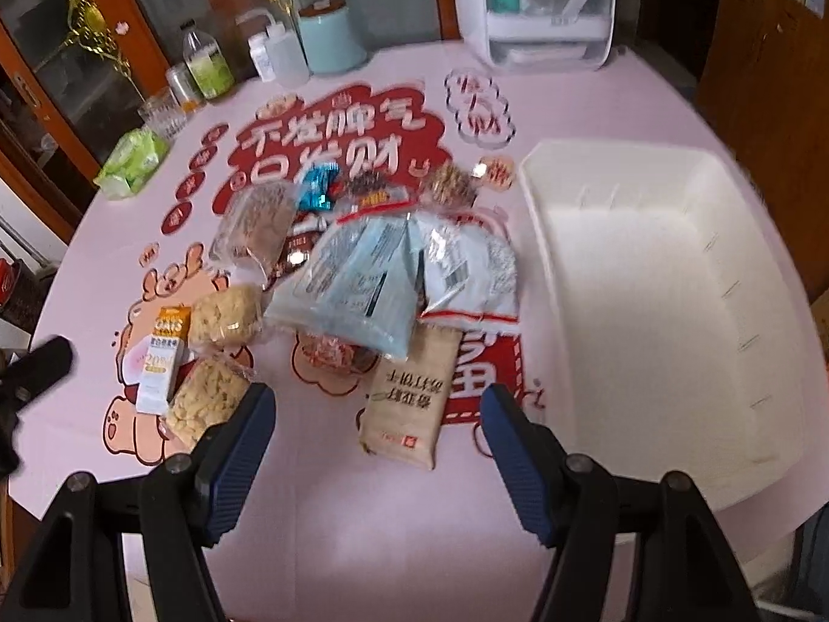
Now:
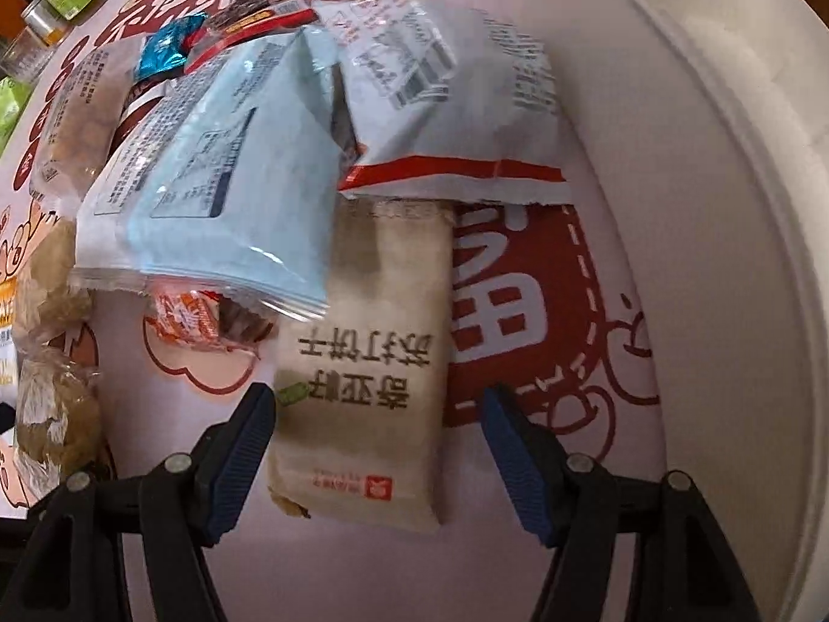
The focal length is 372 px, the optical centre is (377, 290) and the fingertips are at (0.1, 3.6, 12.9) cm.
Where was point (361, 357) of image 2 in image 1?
[413, 385]
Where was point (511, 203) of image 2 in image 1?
[488, 332]
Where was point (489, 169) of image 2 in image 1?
[478, 317]
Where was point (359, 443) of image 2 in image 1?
[405, 421]
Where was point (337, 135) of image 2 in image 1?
[416, 287]
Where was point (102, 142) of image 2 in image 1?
[276, 244]
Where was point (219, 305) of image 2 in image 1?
[354, 352]
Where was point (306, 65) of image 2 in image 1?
[407, 247]
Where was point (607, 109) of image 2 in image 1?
[536, 294]
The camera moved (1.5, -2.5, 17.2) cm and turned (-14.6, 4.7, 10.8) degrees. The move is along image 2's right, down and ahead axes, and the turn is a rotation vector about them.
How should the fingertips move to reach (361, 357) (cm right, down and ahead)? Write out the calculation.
Same point in image 1: (413, 385)
Lens distortion: too large to triangulate
Depth: about 11.9 cm
Right of the camera = (x - centre x) * depth / focal length = (361 - 377) * 11.9 / 372 = -0.5 cm
Down from the camera = (y - centre y) * depth / focal length = (357 - 290) * 11.9 / 372 = 2.1 cm
From the fingertips = (right, down, depth) - fingertips = (-0.5, 2.1, 11.9) - (0.1, 3.6, 12.9) = (-0.6, -1.5, -1.0) cm
Between the fingers? maybe
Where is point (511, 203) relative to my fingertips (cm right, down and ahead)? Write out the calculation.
Same point in image 1: (488, 332)
Lens distortion: small
With the camera's turn undone = (488, 332) rotated by (14.6, -4.7, -10.8) degrees = (453, 219)
Shift in x = 453 - 511 = -58 px
Pixels from centre = 453 - 377 = 76 px
Depth = (focal length * move right - pixels from centre * move ahead) / shift = (372 * 1.5 - 76 * 17.2) / (-58) = (558 - 1307.2) / (-58) = -749.2 / (-58) = 12.9 cm
Right of the camera: about 5.0 cm
Down from the camera: about -3.2 cm
From the fingertips = (right, down, depth) - fingertips = (5.0, -3.2, 12.9) - (0.1, 3.6, 12.9) = (4.9, -6.8, 0.0) cm
Between the fingers? no
